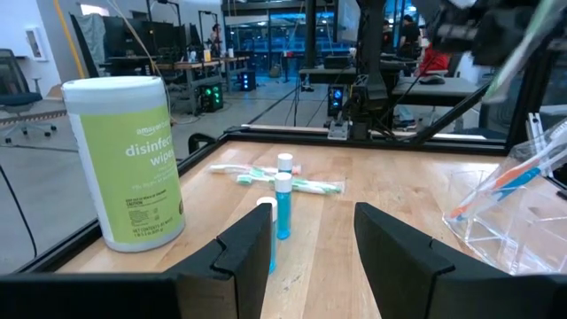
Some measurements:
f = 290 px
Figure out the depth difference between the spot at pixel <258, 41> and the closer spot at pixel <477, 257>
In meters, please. 5.10 metres
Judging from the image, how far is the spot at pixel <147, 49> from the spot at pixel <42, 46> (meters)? 2.03 metres
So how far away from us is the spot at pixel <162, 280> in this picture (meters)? 0.03 metres
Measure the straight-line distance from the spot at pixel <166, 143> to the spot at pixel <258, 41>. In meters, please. 5.60 metres
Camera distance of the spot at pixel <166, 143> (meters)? 0.37 metres
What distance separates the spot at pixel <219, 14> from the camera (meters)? 5.35 metres
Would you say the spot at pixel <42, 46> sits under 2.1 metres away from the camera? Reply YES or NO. NO
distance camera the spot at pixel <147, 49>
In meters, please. 4.02 metres
